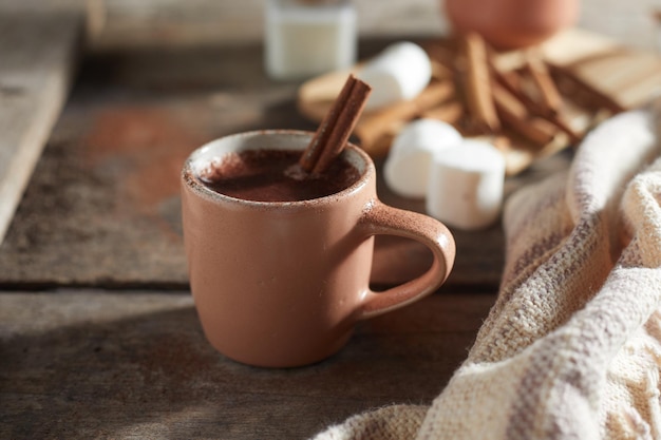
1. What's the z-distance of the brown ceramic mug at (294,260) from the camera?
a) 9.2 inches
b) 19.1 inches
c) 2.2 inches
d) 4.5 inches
b)
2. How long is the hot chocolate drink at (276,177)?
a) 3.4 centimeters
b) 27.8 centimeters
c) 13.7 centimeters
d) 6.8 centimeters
d)
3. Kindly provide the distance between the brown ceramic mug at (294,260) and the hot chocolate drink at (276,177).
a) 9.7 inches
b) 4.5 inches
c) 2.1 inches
c)
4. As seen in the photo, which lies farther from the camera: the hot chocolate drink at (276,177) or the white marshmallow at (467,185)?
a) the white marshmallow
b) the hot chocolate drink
a)
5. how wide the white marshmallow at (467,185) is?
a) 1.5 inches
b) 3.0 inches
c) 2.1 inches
a)
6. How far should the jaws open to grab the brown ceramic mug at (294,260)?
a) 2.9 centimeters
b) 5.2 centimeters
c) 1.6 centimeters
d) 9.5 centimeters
d)
